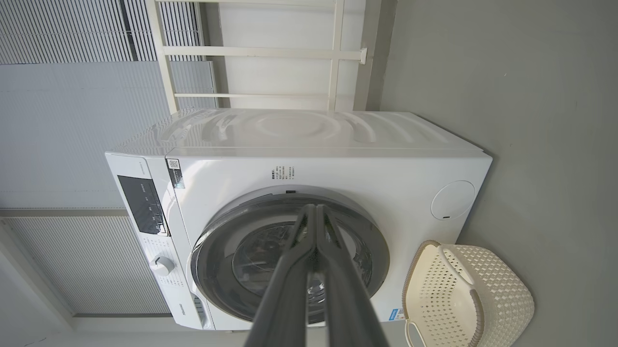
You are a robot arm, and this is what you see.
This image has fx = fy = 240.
* **closest to lens, the spot at pixel 127,300 or the spot at pixel 490,151:** The spot at pixel 490,151.
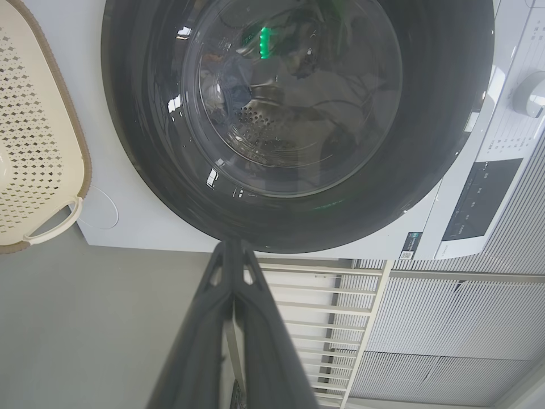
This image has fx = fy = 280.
* **closest to lens, the spot at pixel 405,26 or the spot at pixel 373,213:** The spot at pixel 405,26.
